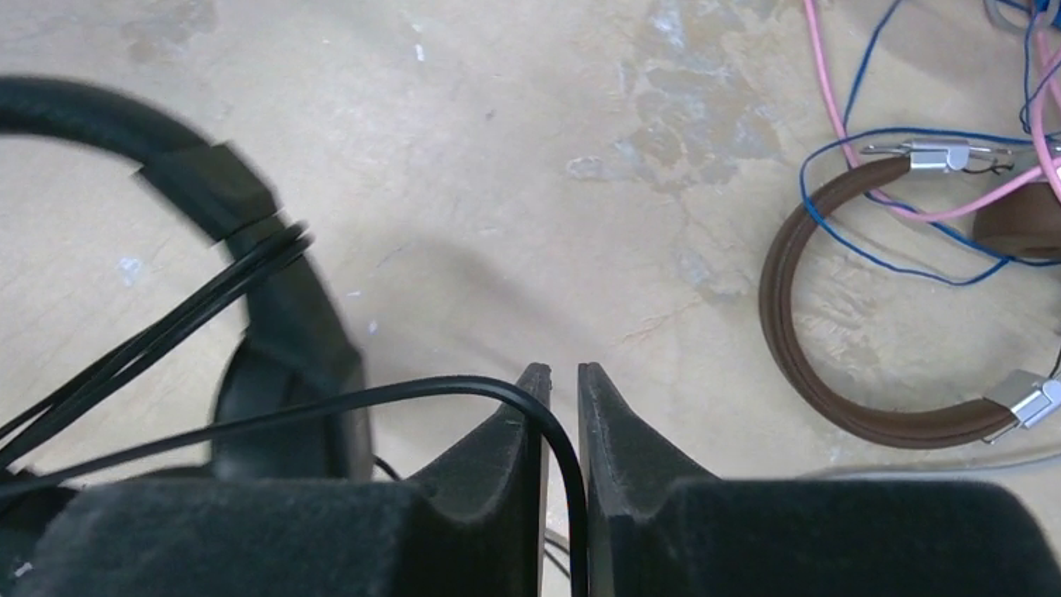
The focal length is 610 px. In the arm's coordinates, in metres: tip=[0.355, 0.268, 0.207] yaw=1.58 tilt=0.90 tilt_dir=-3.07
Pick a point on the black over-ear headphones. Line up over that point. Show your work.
Black over-ear headphones: pixel (296, 365)
Where the gripper would land: (594, 338)
Error right in the image: about -0.079 m
Error up in the image: about 0.000 m
Image right, in the arm's axes = (cos(yaw), sin(yaw)) = (cos(1.58), sin(1.58)) = (-0.009, 1.000)
Image up, in the arm's axes = (-sin(yaw), cos(yaw)) = (-1.000, -0.009)
Move = error right * image right + error up * image up = -0.079 * (-0.009, 1.000) + 0.000 * (-1.000, -0.009) = (0.001, -0.079) m
Target = tip + move = (0.355, 0.268) + (0.001, -0.079) = (0.356, 0.189) m
Distance to move = sqrt(0.001^2 + (-0.079)^2) = 0.079 m
Lined up to begin with (within 0.02 m)? 0.079 >= 0.02, so no
